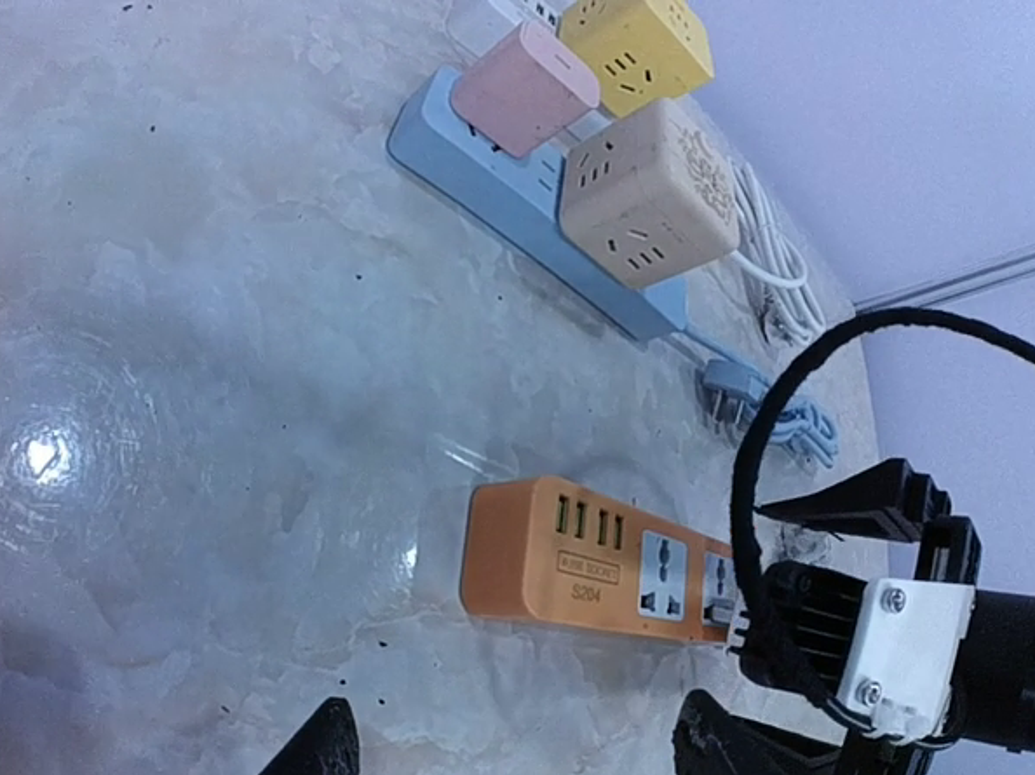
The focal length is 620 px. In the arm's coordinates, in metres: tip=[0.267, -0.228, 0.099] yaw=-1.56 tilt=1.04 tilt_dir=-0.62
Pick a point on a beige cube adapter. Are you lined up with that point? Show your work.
Beige cube adapter: pixel (649, 190)
Where the gripper would land if lowered vertically: (286, 675)
Gap right in the picture ≈ 0.091 m
Gap up in the picture ≈ 0.166 m
Picture right, in the arm's axes = (cos(yaw), sin(yaw)) = (cos(-1.56), sin(-1.56)) = (0.011, -1.000)
Picture up, in the arm's axes = (-sin(yaw), cos(yaw)) = (1.000, 0.011)
Move = gap right · picture right + gap up · picture up = 0.091 · (0.011, -1.000) + 0.166 · (1.000, 0.011) = (0.167, -0.089) m
Goal = tip + move = (0.267, -0.228) + (0.167, -0.089) = (0.434, -0.317) m
Length of the move = √(0.167² + (-0.089)²) = 0.189 m
Lined up (within 0.02 m)? 0.189 ≥ 0.02, so no
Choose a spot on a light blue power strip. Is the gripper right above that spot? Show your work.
Light blue power strip: pixel (509, 192)
Where the gripper would land if lowered vertically: (286, 675)
Gap right in the picture ≈ 0.066 m
Gap up in the picture ≈ 0.178 m
Picture right, in the arm's axes = (cos(yaw), sin(yaw)) = (cos(-1.56), sin(-1.56)) = (0.011, -1.000)
Picture up, in the arm's axes = (-sin(yaw), cos(yaw)) = (1.000, 0.011)
Move = gap right · picture right + gap up · picture up = 0.066 · (0.011, -1.000) + 0.178 · (1.000, 0.011) = (0.179, -0.064) m
Goal = tip + move = (0.267, -0.228) + (0.179, -0.064) = (0.446, -0.292) m
Length of the move = √(0.179² + (-0.064)²) = 0.190 m
Lined up (within 0.02 m)? 0.190 ≥ 0.02, so no
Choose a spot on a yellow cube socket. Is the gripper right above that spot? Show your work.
Yellow cube socket: pixel (643, 47)
Where the gripper would land if lowered vertically: (286, 675)
Gap right in the picture ≈ 0.111 m
Gap up in the picture ≈ 0.271 m
Picture right, in the arm's axes = (cos(yaw), sin(yaw)) = (cos(-1.56), sin(-1.56)) = (0.011, -1.000)
Picture up, in the arm's axes = (-sin(yaw), cos(yaw)) = (1.000, 0.011)
Move = gap right · picture right + gap up · picture up = 0.111 · (0.011, -1.000) + 0.271 · (1.000, 0.011) = (0.272, -0.108) m
Goal = tip + move = (0.267, -0.228) + (0.272, -0.108) = (0.539, -0.336) m
Length of the move = √(0.272² + (-0.108)²) = 0.293 m
Lined up (within 0.02 m)? 0.293 ≥ 0.02, so no
